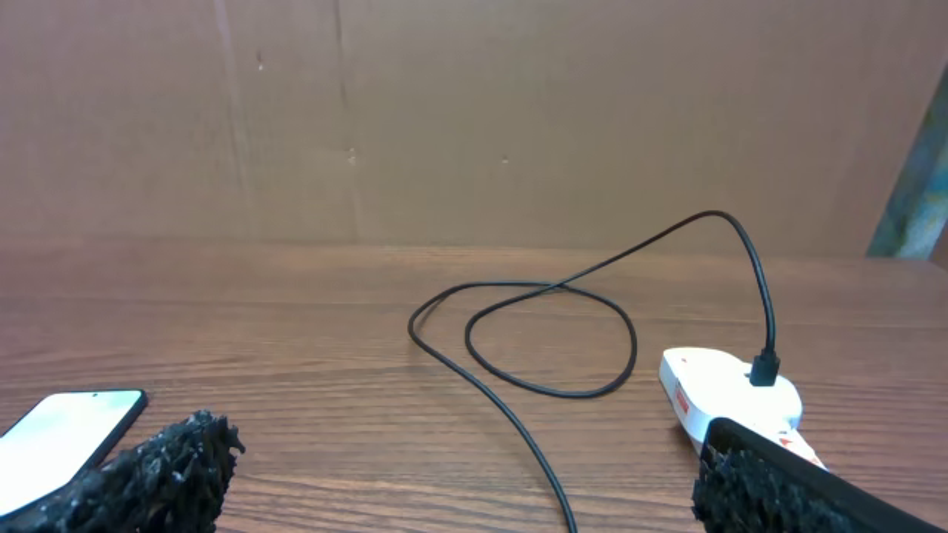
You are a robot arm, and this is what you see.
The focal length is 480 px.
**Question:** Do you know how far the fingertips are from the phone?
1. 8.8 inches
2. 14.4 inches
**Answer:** 2

